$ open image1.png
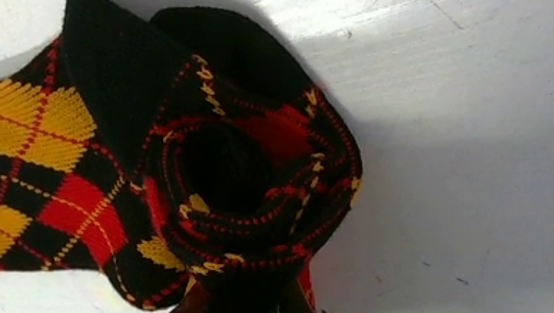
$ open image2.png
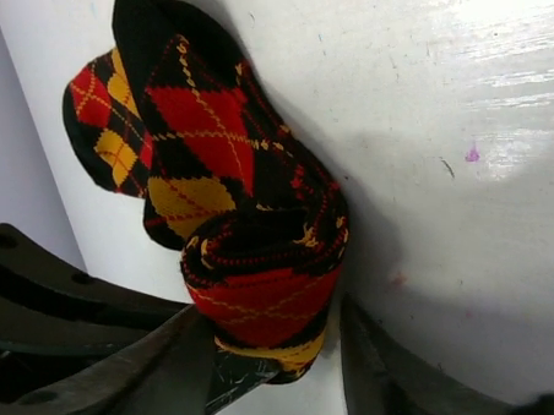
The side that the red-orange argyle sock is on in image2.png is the left.
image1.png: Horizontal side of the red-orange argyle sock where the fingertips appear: right
